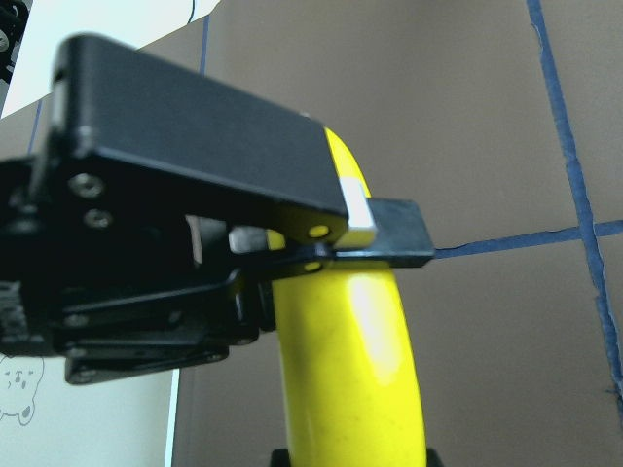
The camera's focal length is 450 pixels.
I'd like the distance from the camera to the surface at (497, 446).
31.5 centimetres
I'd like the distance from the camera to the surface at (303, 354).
12.6 centimetres
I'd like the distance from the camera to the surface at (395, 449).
11.6 centimetres
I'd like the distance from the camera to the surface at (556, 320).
32.0 centimetres
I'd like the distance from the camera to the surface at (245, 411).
42.3 centimetres
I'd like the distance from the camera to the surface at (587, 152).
34.2 centimetres
